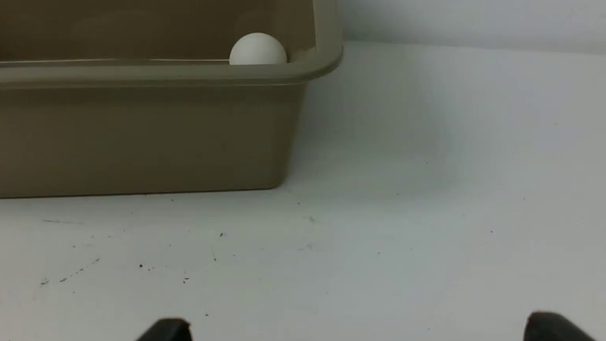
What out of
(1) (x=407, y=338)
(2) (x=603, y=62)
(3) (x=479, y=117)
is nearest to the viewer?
(1) (x=407, y=338)

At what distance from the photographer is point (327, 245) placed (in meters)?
0.37

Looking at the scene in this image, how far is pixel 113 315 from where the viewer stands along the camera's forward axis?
33.1 cm

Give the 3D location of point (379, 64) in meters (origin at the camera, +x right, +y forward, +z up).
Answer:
(0.059, 0.552, 0.082)

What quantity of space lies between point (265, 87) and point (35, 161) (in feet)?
0.43

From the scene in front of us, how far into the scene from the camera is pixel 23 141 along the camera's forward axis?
1.206 feet

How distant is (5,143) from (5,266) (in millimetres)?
62

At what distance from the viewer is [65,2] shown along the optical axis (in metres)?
0.52

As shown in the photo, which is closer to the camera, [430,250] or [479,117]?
[430,250]

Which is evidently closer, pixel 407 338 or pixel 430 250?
pixel 407 338

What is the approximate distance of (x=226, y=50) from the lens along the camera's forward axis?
0.55m

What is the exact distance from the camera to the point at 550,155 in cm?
44.1

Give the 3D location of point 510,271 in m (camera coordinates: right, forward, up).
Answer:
(0.104, 0.352, -0.051)

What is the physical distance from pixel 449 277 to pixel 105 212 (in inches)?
7.47

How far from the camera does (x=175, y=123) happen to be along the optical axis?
36.0 centimetres

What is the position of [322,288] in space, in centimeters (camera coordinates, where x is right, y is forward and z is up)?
(0.9, 34.4, -5.7)

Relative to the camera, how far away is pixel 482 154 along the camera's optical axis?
0.44 m

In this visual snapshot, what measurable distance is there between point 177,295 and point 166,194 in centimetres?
8.6

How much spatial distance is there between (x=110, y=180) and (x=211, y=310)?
0.11m

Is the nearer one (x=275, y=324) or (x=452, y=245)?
(x=275, y=324)

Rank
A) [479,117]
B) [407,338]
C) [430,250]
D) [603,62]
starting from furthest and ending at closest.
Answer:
1. [603,62]
2. [479,117]
3. [430,250]
4. [407,338]

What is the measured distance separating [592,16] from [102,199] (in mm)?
390

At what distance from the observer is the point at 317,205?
1.315 feet
